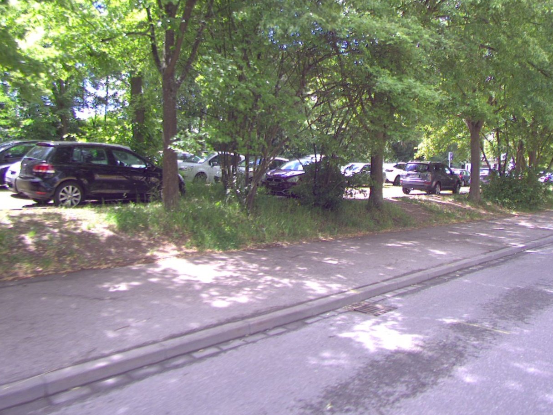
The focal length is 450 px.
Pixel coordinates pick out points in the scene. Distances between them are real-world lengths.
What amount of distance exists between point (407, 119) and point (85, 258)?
20.1 feet

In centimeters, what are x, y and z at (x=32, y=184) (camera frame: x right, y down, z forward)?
(-512, -46, 928)

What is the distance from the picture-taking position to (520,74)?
13.7 m

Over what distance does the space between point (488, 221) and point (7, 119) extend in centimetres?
2696

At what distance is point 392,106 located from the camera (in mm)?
8954

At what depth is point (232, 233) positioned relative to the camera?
8776 millimetres

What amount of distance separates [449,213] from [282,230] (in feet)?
30.0

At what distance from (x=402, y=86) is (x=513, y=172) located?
58.3 ft

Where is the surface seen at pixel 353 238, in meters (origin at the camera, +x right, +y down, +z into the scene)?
(1.74, 0.66, 10.38)

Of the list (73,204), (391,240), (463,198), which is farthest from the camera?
(463,198)

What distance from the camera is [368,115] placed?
8.80 m

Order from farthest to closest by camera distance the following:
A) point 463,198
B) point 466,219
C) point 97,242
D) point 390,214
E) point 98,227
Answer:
point 463,198, point 466,219, point 390,214, point 98,227, point 97,242

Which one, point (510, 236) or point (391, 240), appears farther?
point (510, 236)

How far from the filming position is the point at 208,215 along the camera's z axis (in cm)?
922

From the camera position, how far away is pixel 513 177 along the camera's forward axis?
75.5 feet

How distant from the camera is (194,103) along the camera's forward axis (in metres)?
13.4

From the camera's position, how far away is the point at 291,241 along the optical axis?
30.8 feet

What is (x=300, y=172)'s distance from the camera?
15.1 meters

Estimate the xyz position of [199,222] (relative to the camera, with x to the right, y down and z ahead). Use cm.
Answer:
(-152, 28, 889)

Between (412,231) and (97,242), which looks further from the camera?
(412,231)

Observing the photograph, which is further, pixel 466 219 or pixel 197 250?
pixel 466 219

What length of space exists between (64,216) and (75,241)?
4.85 ft

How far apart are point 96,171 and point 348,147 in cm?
602
